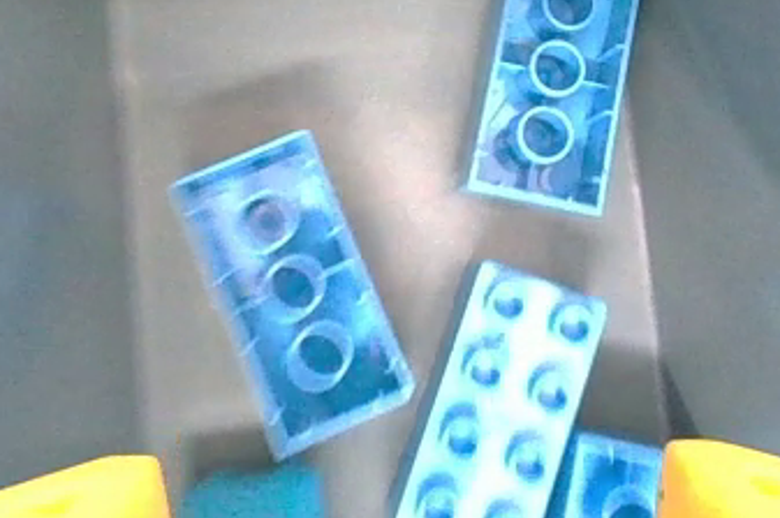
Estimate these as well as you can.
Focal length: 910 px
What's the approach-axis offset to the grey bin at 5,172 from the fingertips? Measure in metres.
Measured along the approach axis, the fingertips are short of the grey bin at 5,172 by 0.054 m.
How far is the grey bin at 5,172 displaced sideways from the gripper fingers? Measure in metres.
The side offset from the fingertips to the grey bin at 5,172 works out to 0.061 m left.
